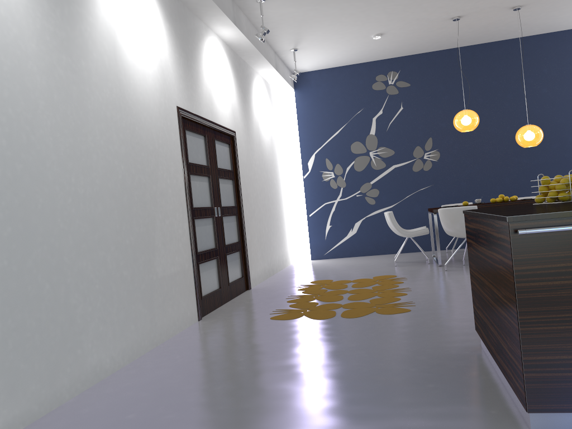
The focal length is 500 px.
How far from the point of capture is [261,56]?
7.10 metres

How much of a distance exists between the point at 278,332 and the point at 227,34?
3.86 metres

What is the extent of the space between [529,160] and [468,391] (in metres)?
7.06

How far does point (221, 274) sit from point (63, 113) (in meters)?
2.85

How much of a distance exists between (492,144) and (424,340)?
6.17 m

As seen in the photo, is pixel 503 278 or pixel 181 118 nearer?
pixel 503 278

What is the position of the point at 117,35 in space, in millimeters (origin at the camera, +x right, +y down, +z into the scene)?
(-1284, -1360, 3764)

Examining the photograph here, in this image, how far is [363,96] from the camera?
8978 millimetres

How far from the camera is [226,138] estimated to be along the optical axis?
241 inches

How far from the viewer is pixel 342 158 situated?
358 inches

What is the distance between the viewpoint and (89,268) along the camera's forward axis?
10.3ft

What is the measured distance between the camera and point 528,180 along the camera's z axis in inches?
332

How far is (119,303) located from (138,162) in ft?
3.66

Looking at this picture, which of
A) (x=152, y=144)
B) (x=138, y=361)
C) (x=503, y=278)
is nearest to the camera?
(x=503, y=278)

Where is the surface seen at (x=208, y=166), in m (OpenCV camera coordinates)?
(-0.85, -0.53, 5.41)

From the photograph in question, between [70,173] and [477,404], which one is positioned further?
[70,173]

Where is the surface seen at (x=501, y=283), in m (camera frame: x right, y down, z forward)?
(0.94, 0.30, 2.17)

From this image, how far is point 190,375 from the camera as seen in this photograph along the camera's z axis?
3.09 metres

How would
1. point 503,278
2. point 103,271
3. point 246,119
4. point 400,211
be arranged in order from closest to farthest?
point 503,278, point 103,271, point 246,119, point 400,211

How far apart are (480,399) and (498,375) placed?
342 mm

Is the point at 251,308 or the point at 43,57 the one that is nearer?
the point at 43,57

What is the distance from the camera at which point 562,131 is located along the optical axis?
8287mm

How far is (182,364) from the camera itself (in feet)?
11.0
